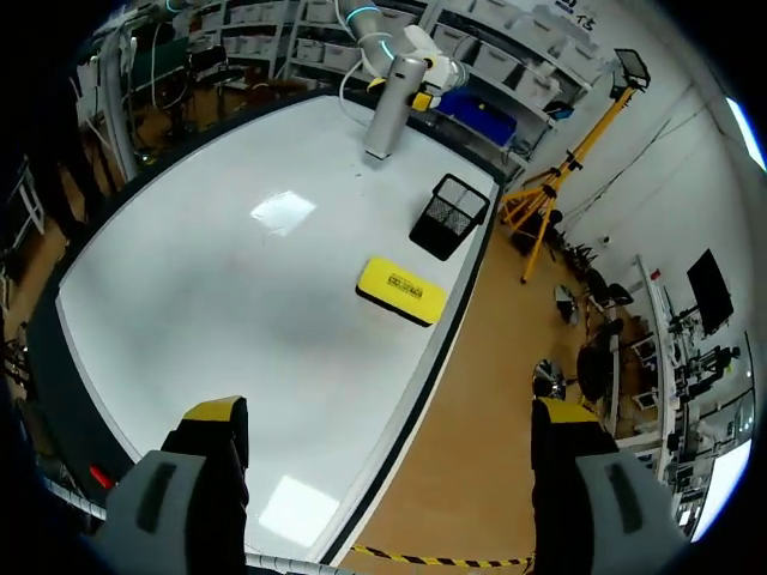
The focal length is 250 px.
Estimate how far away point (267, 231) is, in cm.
31.6
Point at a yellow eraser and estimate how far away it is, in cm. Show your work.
Location: (390, 286)
Endpoints: (362, 272), (441, 311)
Span in pixels = √((441 − 362)² + (311 − 272)²) = 88 px
Physical span ≈ 11.1 cm
Depth = focal length × physical span / span in pixels = 250 × 11.1 / 88 = 31.5 cm
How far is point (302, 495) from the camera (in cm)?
18.8
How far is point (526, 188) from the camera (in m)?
1.888
